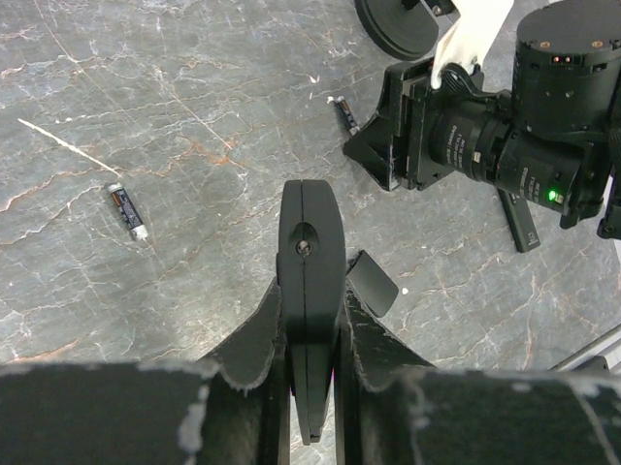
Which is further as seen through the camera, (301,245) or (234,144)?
(234,144)

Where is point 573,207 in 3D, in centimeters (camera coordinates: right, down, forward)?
(16.4, -1.5, 25.4)

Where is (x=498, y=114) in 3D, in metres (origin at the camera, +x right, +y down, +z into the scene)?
(0.123, -0.077, 0.270)

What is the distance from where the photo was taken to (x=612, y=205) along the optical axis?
226 mm

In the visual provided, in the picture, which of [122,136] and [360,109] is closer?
[122,136]

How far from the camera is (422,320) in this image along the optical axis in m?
0.421

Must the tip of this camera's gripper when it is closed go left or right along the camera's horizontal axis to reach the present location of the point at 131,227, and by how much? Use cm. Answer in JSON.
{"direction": "left", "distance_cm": 12.6}

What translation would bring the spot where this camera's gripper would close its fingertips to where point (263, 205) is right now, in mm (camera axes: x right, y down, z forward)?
(-41, -42, 204)

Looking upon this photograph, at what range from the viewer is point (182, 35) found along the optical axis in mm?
343

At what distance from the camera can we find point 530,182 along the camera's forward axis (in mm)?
257

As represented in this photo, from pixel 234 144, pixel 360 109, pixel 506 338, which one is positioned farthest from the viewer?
pixel 506 338

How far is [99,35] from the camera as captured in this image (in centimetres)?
31.0

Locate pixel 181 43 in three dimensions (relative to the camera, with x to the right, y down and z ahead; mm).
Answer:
(-105, -155, 341)

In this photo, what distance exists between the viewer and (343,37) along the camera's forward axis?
1.415ft

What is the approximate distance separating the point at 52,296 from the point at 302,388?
0.227 metres

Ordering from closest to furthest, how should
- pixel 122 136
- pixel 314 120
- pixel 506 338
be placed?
pixel 122 136, pixel 314 120, pixel 506 338

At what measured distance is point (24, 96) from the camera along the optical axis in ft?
0.915

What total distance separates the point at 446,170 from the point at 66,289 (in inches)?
11.50

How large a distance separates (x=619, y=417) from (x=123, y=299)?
30.0 centimetres

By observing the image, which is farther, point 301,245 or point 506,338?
point 506,338

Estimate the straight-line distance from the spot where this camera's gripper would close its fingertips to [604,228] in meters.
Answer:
0.192

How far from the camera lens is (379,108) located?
1.056 feet

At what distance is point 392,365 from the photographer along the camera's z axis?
3.02 inches

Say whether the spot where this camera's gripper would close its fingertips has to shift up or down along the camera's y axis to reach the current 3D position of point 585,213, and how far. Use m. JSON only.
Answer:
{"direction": "up", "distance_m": 0.032}

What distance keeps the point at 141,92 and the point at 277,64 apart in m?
0.129

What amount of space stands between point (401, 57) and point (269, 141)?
0.206 m

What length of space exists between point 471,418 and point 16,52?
0.352m
